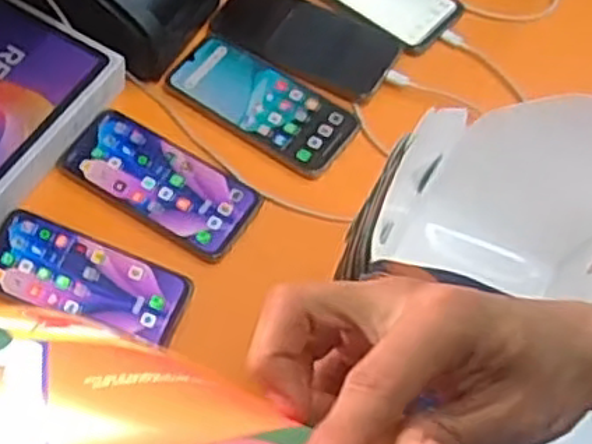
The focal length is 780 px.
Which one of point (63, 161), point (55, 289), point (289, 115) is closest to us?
point (55, 289)

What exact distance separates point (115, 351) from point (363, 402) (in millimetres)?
121

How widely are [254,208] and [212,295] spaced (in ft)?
0.291

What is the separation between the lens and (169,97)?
2.418 ft

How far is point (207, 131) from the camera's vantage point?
0.722m

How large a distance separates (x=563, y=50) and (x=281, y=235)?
49.8cm

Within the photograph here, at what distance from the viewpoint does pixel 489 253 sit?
0.502m

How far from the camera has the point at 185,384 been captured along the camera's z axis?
29.4cm

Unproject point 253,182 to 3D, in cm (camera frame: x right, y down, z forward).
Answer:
(-4.0, -3.5, 70.5)

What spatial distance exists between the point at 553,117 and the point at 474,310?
0.203m

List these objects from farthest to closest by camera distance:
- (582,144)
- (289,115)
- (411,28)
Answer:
1. (411,28)
2. (289,115)
3. (582,144)

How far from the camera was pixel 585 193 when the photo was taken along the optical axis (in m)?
0.474

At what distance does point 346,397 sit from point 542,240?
0.893ft

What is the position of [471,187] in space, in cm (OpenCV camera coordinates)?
(9.3, -1.9, 48.6)

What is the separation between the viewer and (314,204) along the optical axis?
0.703m

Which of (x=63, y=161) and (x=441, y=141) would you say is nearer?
(x=441, y=141)

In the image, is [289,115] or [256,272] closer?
[256,272]

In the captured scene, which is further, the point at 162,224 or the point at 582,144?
the point at 162,224

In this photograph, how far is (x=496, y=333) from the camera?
28.1 cm

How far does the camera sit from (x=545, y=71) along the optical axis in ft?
3.410

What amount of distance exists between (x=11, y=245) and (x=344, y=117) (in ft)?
1.054

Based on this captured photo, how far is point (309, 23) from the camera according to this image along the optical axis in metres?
0.820

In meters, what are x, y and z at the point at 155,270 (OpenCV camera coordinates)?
(-0.115, 0.040, 0.636)
